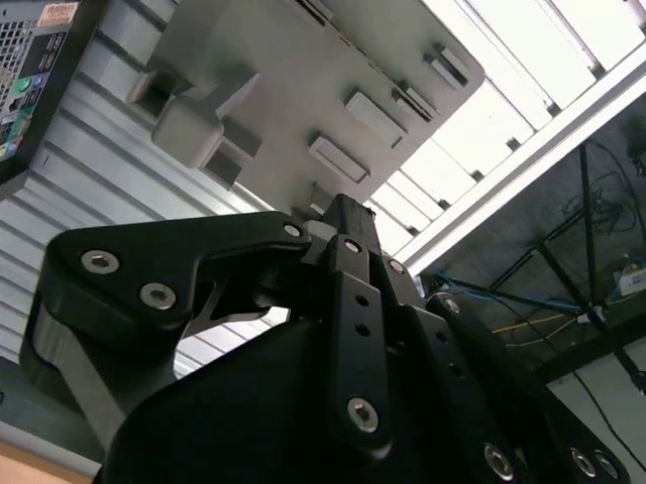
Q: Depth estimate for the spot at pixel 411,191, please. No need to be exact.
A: 0.38m.
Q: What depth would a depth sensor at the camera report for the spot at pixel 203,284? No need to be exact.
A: 0.10m.
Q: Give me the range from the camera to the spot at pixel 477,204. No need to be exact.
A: 0.38m.
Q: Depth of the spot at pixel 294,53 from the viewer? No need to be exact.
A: 0.31m.
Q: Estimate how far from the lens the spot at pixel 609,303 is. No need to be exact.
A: 1.49m.
